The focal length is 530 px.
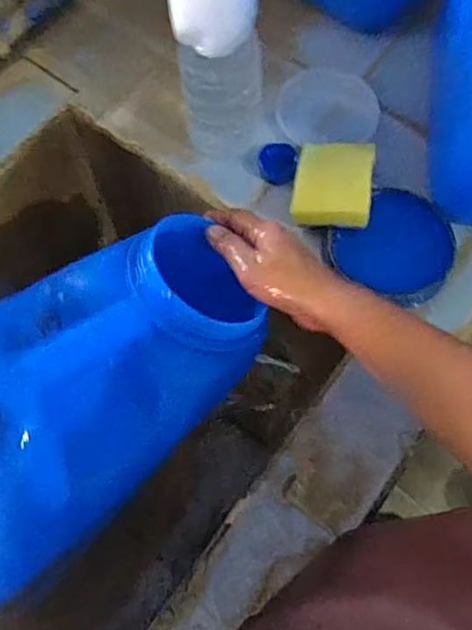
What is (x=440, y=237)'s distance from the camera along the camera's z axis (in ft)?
1.690

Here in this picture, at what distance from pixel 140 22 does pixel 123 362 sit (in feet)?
1.488

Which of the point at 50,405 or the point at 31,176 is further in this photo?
the point at 31,176

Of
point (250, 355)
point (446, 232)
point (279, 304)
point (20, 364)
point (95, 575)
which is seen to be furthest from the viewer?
point (95, 575)

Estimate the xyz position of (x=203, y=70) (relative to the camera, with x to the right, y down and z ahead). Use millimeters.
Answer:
(-29, -218, 475)

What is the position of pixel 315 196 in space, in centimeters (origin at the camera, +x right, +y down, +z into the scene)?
(7.6, -11.3, 51.0)

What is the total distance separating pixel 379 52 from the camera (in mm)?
617

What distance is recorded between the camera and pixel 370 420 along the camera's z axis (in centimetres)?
47.7

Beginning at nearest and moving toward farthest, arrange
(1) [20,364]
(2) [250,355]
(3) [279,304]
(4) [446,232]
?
(1) [20,364] → (3) [279,304] → (2) [250,355] → (4) [446,232]

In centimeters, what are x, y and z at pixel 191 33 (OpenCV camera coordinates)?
(-3.7, -23.0, 43.4)

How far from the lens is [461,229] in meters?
0.528

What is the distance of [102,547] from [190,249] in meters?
0.459

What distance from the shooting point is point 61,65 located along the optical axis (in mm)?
620

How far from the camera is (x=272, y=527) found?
44.6cm

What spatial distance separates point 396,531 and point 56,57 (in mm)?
609

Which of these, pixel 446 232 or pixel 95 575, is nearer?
pixel 446 232

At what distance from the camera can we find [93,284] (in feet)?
1.336

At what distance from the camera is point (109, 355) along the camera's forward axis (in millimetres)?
348

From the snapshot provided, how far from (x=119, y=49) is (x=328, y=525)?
55.5 centimetres

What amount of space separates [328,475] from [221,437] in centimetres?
29.4

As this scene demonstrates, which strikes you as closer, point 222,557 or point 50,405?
point 50,405

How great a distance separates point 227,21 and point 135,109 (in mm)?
199

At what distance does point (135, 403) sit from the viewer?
38.1cm
